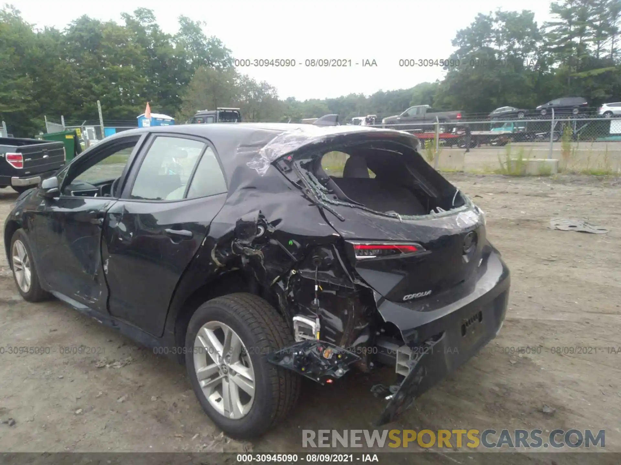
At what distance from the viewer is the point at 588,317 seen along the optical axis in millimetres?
4070

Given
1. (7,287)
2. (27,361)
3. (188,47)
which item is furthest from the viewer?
(188,47)

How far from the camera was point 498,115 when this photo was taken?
3094cm

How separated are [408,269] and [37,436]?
229 cm

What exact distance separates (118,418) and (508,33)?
171ft

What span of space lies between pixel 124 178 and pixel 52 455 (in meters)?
1.80

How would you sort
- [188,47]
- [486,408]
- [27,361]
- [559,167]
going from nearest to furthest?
[486,408] < [27,361] < [559,167] < [188,47]

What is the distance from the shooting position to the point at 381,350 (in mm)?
2318

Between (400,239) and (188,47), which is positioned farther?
(188,47)

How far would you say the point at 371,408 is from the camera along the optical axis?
113 inches

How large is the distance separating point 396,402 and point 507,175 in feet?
39.1

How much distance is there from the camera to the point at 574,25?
4278 cm

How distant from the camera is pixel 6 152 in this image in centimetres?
1023

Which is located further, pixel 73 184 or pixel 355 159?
pixel 73 184

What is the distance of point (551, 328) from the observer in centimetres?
388

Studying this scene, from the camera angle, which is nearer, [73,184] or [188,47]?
[73,184]

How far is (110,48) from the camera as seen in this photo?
5062cm

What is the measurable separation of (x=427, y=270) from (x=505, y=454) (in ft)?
3.57

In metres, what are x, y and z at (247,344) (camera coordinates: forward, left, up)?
(2.43, 0.33, -0.58)

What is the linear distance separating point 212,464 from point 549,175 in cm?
1213

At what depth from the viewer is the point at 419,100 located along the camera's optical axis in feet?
183

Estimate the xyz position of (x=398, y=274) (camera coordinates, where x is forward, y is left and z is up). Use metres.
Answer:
(2.29, -0.43, -0.20)

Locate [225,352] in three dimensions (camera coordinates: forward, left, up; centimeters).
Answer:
(259, 47, -67)
